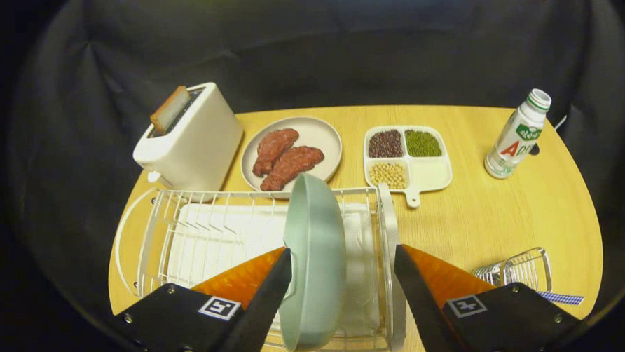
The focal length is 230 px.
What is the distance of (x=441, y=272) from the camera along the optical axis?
0.319 ft

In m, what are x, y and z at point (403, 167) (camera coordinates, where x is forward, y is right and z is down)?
(0.373, 0.157, -0.015)

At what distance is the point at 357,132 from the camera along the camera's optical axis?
462mm

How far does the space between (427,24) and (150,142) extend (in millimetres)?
640

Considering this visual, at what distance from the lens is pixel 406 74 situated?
0.500 m

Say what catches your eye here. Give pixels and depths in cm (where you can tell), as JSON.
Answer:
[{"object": "small wire basket", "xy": [523, 268]}, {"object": "wooden table", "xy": [523, 214], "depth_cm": 26.8}, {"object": "blue-patterned spoon handle", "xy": [561, 298]}, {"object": "white wire dish rack", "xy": [172, 235]}, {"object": "white toaster", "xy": [190, 140], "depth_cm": 34.8}, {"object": "pale green plate", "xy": [314, 263]}]

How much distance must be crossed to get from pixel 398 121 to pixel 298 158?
23.8cm

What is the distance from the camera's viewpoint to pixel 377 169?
0.381 meters

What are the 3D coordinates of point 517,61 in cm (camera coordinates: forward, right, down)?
(36.4, 56.2, -36.5)

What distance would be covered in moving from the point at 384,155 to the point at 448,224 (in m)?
0.179

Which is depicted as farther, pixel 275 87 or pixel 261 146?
pixel 275 87

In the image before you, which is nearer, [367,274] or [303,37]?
[367,274]

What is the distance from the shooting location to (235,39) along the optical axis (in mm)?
453

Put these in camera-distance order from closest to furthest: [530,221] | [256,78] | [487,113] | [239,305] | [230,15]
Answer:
[239,305], [530,221], [230,15], [487,113], [256,78]

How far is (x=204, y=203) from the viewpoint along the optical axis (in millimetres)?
411

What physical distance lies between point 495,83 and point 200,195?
2.630ft

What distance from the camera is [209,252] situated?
0.344m

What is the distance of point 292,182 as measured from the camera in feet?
1.313
